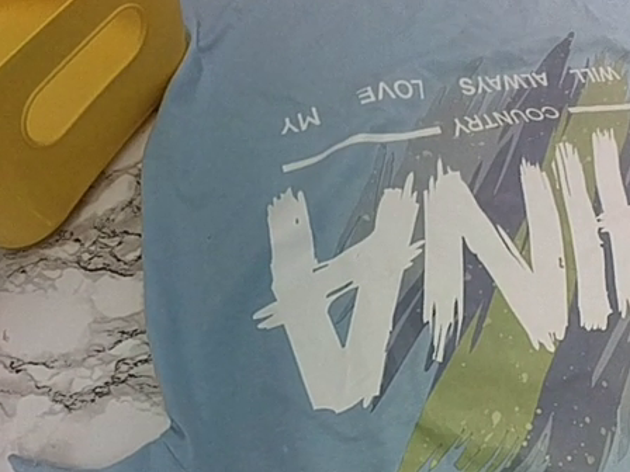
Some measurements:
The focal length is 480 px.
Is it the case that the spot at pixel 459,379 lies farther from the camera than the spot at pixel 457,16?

No

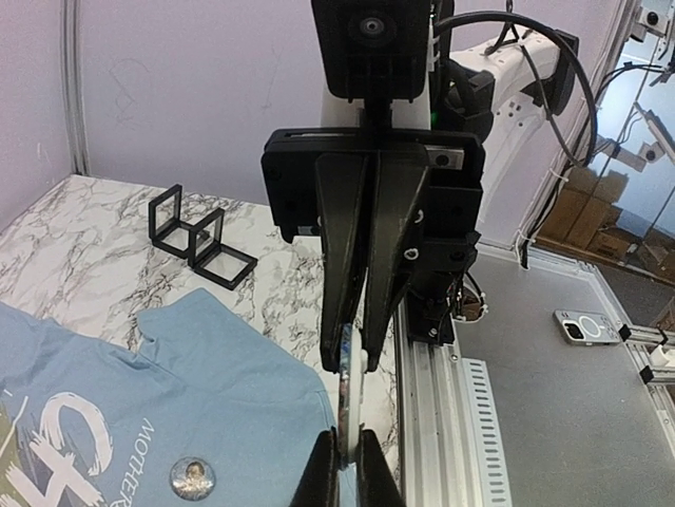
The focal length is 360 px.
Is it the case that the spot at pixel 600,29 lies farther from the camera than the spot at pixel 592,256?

No

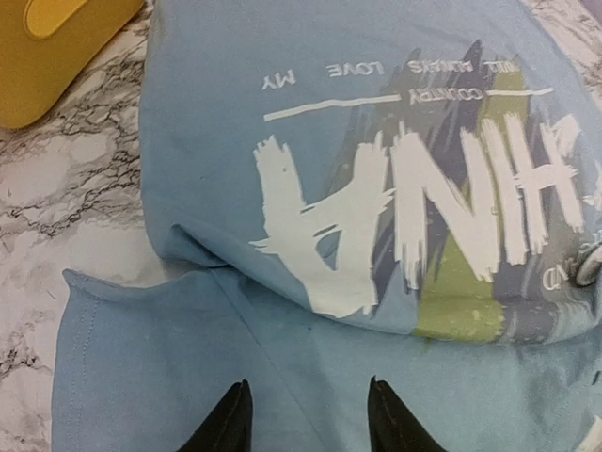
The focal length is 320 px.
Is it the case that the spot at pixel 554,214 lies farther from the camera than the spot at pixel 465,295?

Yes

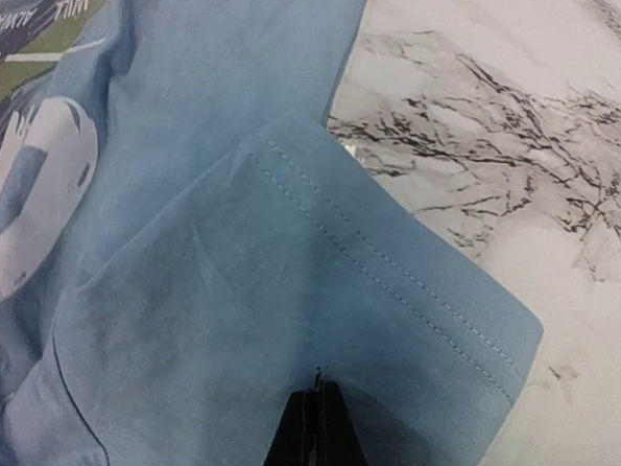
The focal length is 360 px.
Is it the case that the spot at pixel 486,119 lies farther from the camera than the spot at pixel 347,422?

Yes

